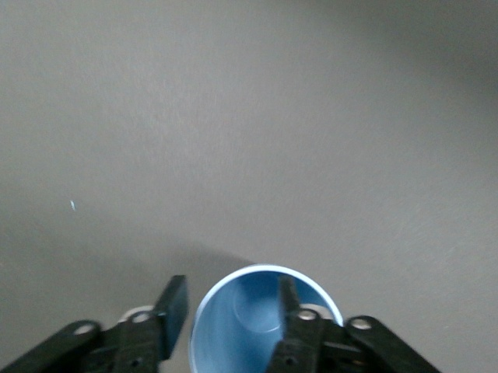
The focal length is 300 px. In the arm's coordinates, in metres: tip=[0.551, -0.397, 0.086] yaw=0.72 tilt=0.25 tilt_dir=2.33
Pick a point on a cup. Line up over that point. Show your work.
Cup: at (237, 325)
Going straight down, the gripper lands at: (239, 283)
Gap right in the image: about -0.001 m
Gap up in the image: about -0.028 m
Image right, in the arm's axes = (cos(yaw), sin(yaw)) = (cos(0.72), sin(0.72)) = (0.752, 0.659)
Image up, in the arm's axes = (-sin(yaw), cos(yaw)) = (-0.659, 0.752)
Move = gap right * image right + gap up * image up = -0.001 * (0.752, 0.659) + (-0.028) * (-0.659, 0.752) = (0.018, -0.022) m
New position = tip + move = (0.551, -0.397) + (0.018, -0.022) = (0.569, -0.419) m
Distance to move = sqrt(0.018^2 + (-0.022)^2) = 0.028 m
Already lined up (within 0.02 m)? 0.028 >= 0.02, so no
